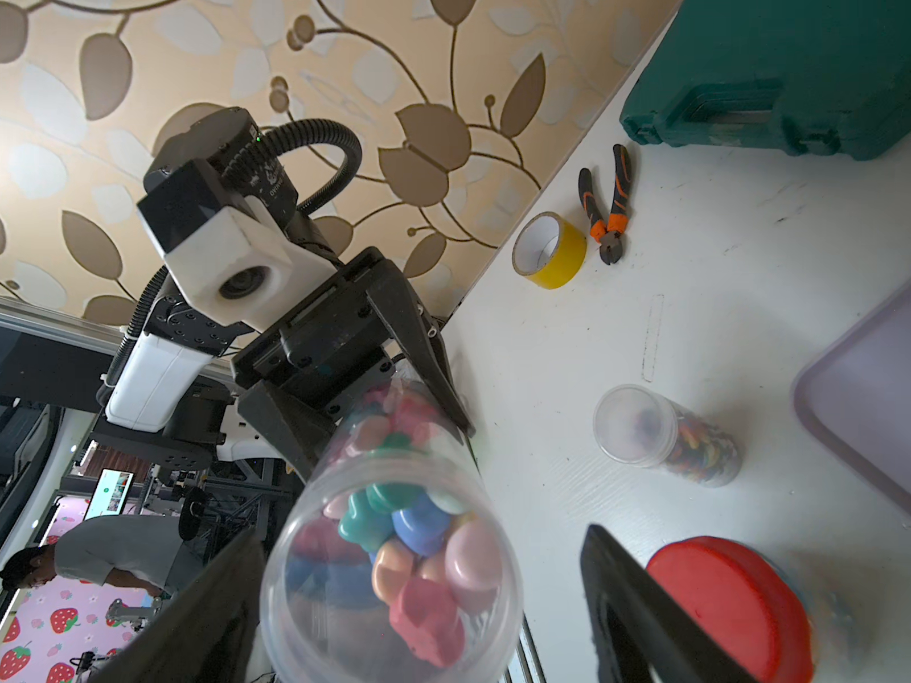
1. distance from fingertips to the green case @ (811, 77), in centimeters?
44.6cm
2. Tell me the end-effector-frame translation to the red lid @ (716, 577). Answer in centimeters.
Right: 16.1cm; down: 11.2cm; forward: 6.8cm
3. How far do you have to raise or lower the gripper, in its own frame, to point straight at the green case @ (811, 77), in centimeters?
Up: 12.3cm
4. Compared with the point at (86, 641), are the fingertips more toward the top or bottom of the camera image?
Top
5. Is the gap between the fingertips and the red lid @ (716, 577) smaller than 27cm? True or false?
True
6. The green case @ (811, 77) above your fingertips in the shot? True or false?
True
